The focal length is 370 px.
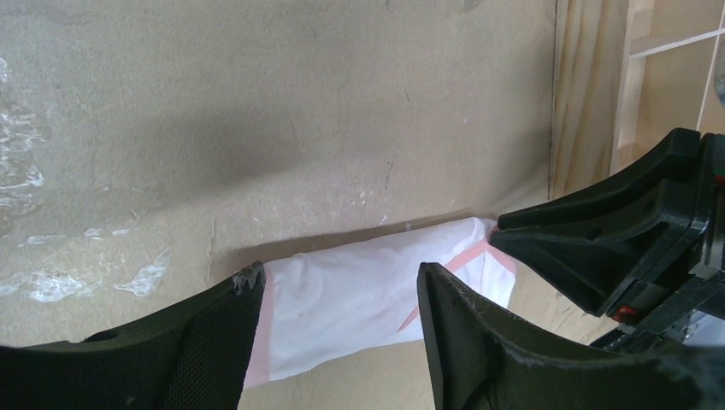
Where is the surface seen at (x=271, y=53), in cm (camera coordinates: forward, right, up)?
(17.8, -4.7, 7.6)

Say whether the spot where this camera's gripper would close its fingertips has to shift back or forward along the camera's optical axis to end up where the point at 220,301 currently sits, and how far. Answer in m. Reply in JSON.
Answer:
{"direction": "back", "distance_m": 0.044}

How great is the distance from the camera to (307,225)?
0.22 meters

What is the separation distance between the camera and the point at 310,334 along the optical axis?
224 mm

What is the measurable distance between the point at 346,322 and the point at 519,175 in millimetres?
173

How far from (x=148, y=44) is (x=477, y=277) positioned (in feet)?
0.82

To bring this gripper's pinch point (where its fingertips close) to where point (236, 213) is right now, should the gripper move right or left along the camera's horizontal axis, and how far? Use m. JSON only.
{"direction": "left", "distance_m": 0.062}

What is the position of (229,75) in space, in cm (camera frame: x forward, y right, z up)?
(17.2, -6.5, 6.3)

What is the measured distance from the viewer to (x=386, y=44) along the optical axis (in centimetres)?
20.4

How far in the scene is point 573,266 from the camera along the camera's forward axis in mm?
218

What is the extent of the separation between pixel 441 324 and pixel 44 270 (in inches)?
6.85

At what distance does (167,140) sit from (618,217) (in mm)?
220

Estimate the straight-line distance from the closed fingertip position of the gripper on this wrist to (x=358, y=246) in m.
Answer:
0.09

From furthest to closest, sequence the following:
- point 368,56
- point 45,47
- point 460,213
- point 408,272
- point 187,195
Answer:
point 460,213 > point 408,272 > point 368,56 > point 187,195 > point 45,47

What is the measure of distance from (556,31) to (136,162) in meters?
0.28

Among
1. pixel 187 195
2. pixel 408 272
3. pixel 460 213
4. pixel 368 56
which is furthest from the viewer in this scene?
pixel 460 213

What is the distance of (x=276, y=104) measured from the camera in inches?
7.34

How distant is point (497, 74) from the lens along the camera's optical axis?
246 mm

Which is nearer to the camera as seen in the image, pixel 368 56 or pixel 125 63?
pixel 125 63

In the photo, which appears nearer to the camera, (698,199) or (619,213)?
(698,199)

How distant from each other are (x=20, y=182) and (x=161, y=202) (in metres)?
0.05

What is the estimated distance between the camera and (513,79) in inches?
10.03

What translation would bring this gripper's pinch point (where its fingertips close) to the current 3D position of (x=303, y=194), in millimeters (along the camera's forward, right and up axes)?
(60, -29, 33)

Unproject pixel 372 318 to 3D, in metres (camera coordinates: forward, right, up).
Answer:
(0.246, 0.003, -0.073)

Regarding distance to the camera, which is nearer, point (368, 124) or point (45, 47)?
point (45, 47)

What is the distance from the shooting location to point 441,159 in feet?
0.81

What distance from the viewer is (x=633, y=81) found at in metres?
0.31
